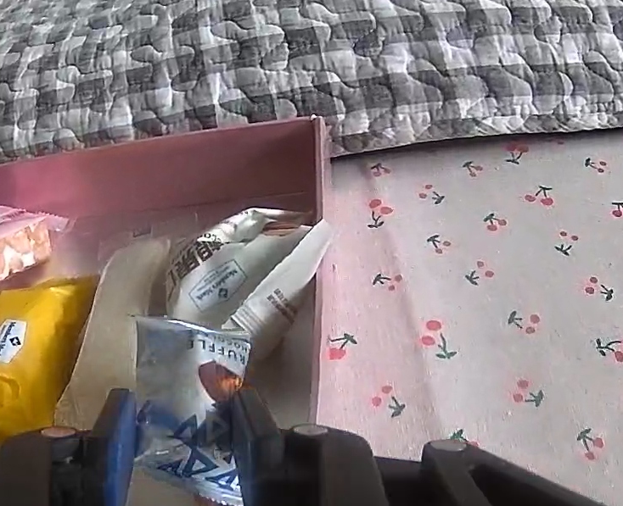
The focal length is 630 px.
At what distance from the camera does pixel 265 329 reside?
0.738ft

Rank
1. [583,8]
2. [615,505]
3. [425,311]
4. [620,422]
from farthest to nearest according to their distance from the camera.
1. [583,8]
2. [425,311]
3. [620,422]
4. [615,505]

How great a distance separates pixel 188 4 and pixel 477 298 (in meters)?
0.24

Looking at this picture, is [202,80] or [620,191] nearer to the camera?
[620,191]

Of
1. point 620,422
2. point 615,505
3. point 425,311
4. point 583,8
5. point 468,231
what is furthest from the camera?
point 583,8

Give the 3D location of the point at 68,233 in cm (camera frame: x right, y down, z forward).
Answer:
(-13.2, -1.1, 32.7)

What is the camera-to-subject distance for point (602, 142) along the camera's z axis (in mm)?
322

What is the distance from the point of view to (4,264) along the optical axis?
28.1 cm

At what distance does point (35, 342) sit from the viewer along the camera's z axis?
228 millimetres

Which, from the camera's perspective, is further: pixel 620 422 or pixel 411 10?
pixel 411 10

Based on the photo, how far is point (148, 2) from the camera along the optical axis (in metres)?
0.38

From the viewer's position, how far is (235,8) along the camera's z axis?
340 mm

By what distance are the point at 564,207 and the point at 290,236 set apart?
0.15 m

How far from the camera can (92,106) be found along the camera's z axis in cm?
34.0

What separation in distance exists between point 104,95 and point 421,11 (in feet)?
0.60

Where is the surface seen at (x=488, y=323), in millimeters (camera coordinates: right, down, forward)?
(73, 28, 252)

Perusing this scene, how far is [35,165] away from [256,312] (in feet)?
0.56

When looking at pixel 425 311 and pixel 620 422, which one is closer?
pixel 620 422

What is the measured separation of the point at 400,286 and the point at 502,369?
60 mm

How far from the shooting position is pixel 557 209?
0.29 m

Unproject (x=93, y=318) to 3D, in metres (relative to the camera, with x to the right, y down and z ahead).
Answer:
(-0.083, 0.025, 0.230)

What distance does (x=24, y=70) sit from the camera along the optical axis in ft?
1.18

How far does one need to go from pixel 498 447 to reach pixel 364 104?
181 millimetres
